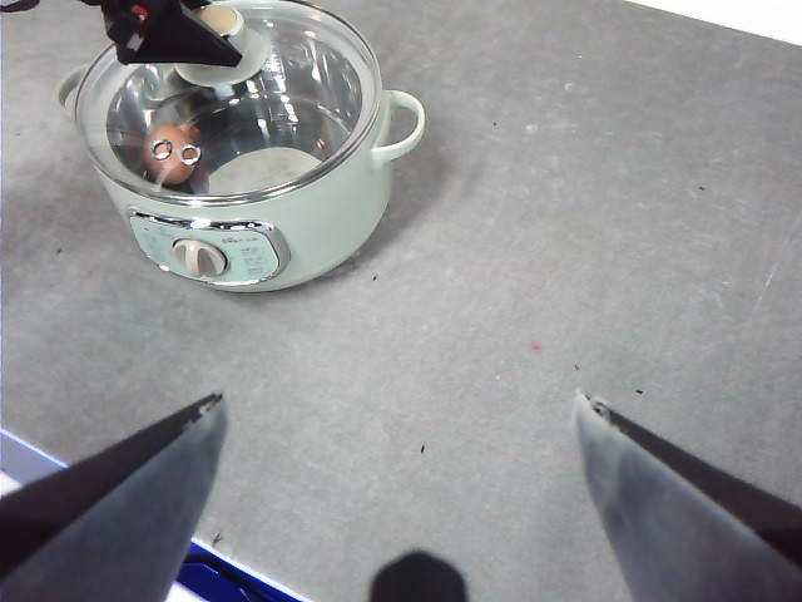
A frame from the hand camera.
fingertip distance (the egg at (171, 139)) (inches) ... 17.7
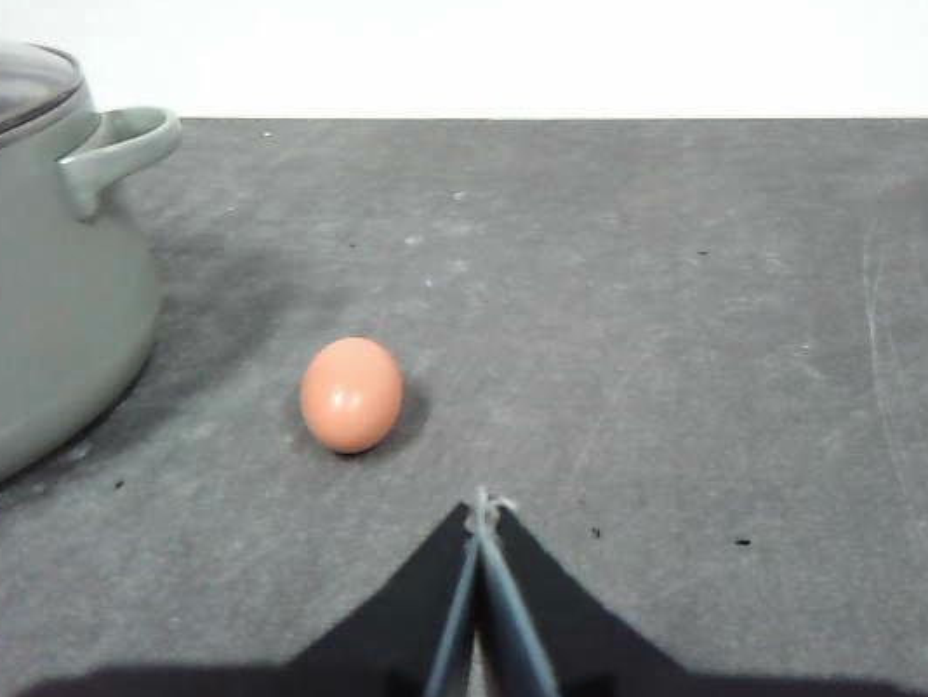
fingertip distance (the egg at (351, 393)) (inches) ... 7.5
